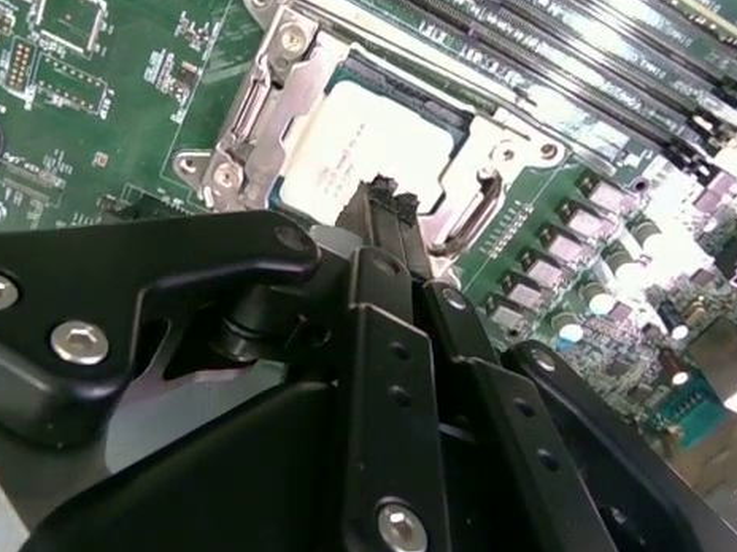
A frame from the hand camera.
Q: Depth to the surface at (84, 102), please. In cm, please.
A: Somewhere near 18.1 centimeters.
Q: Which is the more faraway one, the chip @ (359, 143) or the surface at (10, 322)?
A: The chip @ (359, 143) sits farther back.
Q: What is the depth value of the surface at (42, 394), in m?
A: Roughly 0.065 meters from the viewpoint.
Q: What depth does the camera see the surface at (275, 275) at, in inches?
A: It's roughly 4.1 inches from the lens.
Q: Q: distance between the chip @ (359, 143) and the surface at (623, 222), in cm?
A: Approximately 9.0 centimeters.
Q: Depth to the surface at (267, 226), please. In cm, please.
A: Looks like 11.1 centimeters.
